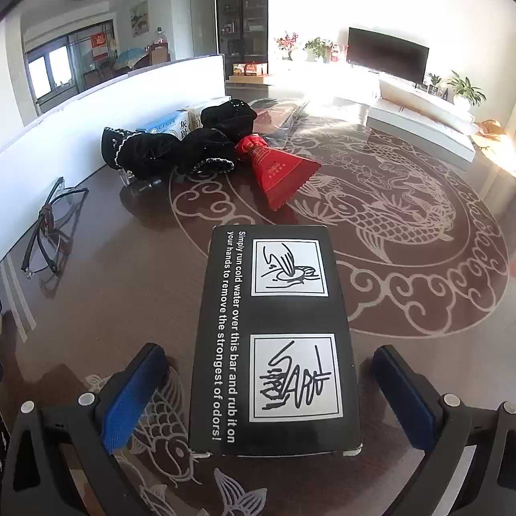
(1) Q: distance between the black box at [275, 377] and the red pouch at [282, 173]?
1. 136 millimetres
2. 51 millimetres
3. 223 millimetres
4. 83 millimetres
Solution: 1. 136 millimetres
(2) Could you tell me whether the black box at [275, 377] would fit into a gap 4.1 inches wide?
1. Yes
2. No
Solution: 1. Yes
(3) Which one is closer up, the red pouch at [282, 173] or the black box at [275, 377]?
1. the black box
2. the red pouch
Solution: 1. the black box
